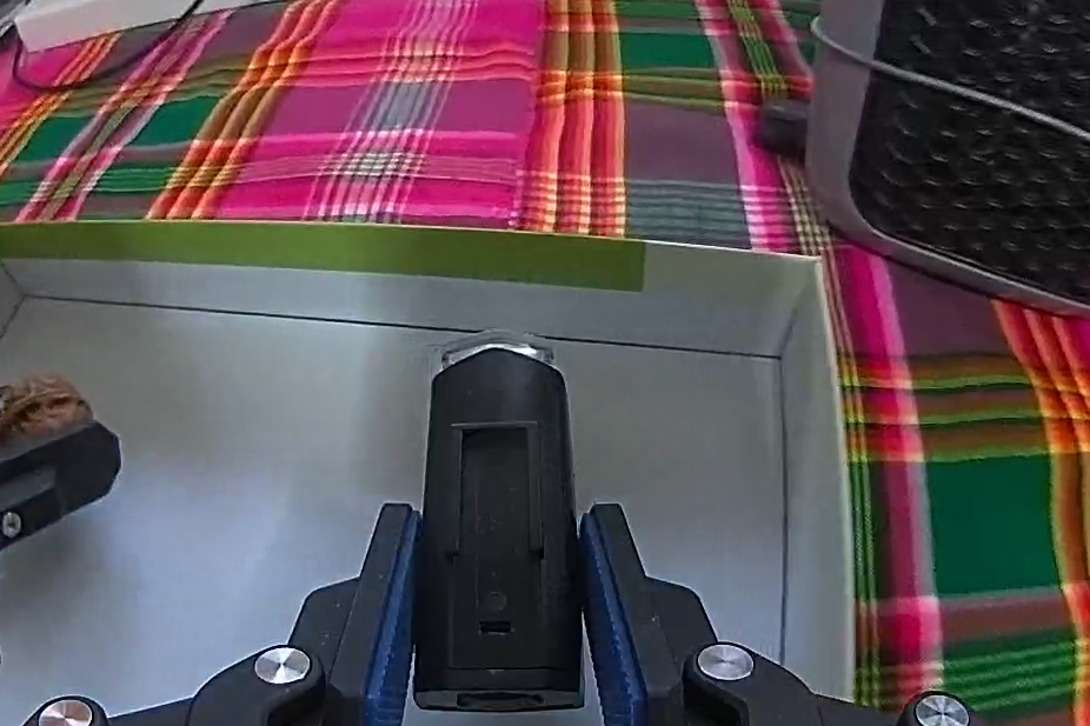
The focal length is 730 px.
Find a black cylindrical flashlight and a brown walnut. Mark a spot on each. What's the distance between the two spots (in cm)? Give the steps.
Black cylindrical flashlight: at (496, 521), depth: about 11.1 cm
Brown walnut: at (37, 406), depth: about 14.6 cm
Offset in the image plane: about 10.8 cm
Depth offset = 14.6 - 11.1 = 3.5 cm
Straight-line distance = sqrt(offset in the image plane^2 + depth offset^2) = sqrt(10.8^2 + 3.5^2) = 11.4 cm
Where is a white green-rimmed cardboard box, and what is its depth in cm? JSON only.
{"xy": [311, 251], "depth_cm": 16.7}
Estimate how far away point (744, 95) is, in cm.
23.6
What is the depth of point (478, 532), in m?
0.11
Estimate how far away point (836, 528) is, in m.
0.11
